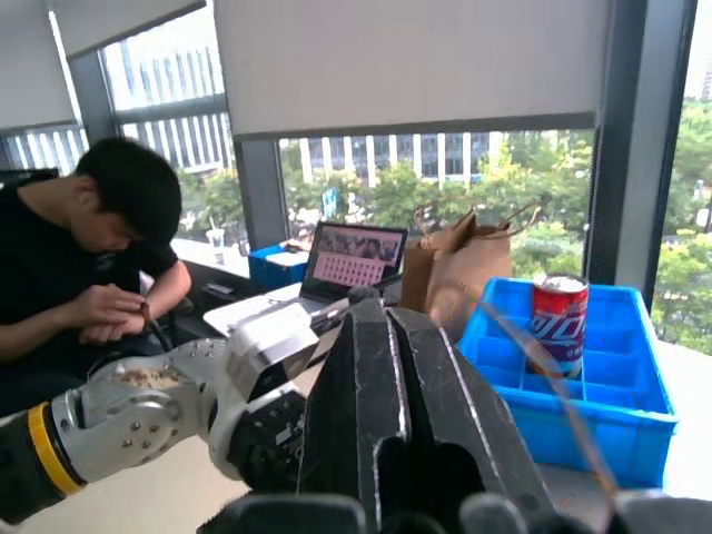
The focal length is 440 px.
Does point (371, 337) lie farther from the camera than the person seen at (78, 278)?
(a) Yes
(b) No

(b)

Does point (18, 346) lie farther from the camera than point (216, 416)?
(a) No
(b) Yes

(b)

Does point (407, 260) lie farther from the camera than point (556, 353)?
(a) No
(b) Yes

(b)

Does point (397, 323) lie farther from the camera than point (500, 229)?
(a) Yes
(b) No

(b)

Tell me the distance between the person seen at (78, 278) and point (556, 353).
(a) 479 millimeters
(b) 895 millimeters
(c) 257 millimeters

(b)

